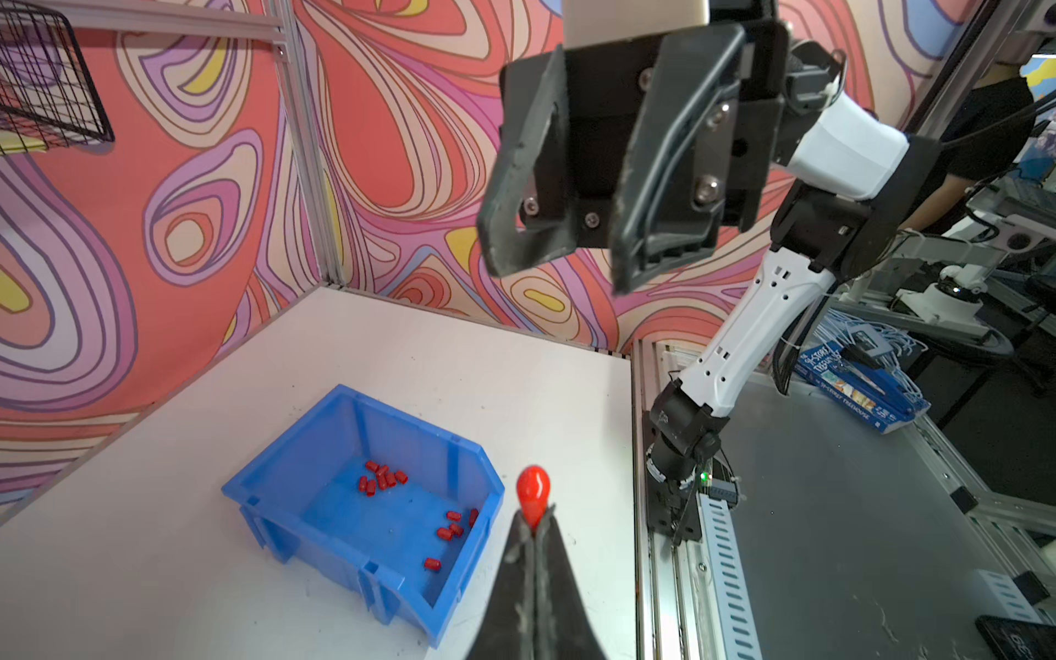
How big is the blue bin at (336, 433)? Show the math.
Actual span ≈ 25.2 cm
Opposite edges: (262, 452), (479, 557)
Apparent span = √((479 − 262)² + (557 − 452)²) = 241 px
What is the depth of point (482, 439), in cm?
57.2
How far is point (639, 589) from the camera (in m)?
0.438
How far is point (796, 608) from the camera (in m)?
0.440
